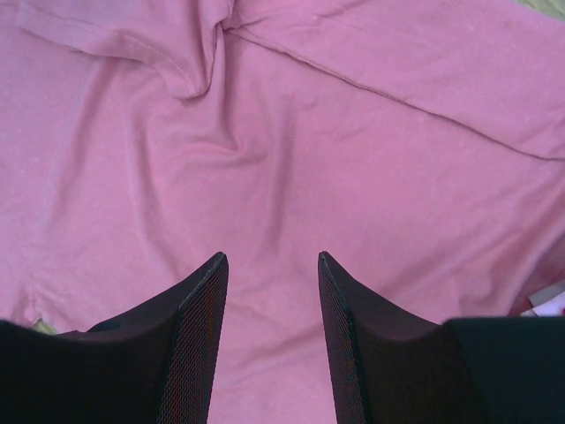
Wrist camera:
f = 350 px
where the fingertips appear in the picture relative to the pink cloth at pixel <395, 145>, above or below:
below
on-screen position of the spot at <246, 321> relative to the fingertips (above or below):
below
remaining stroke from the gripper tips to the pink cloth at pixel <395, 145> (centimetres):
11.9
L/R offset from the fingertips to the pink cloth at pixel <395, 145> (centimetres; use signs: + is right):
8.7
